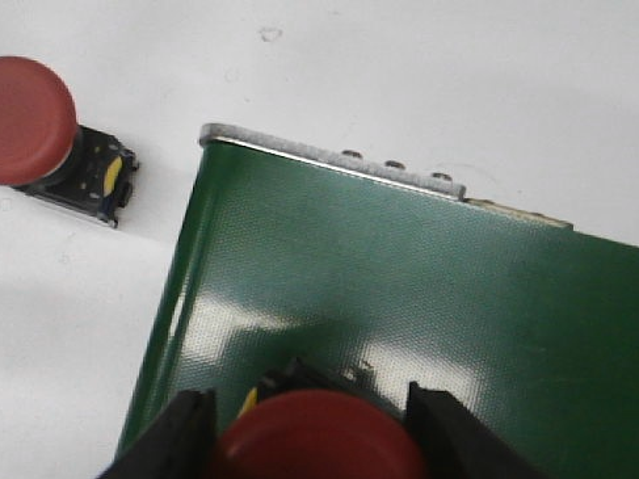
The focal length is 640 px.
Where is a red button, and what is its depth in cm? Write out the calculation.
Pixel: (8, 112)
Endpoints: (9, 57), (9, 184)
Apparent size = 184 - 57 = 127 px
Physical size ≈ 3.7 cm
Depth = focal length · physical size / apparent size = 640 · 3.7 / 127 = 18.6 cm
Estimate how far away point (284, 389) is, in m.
0.14
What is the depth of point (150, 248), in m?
0.26
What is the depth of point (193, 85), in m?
0.27
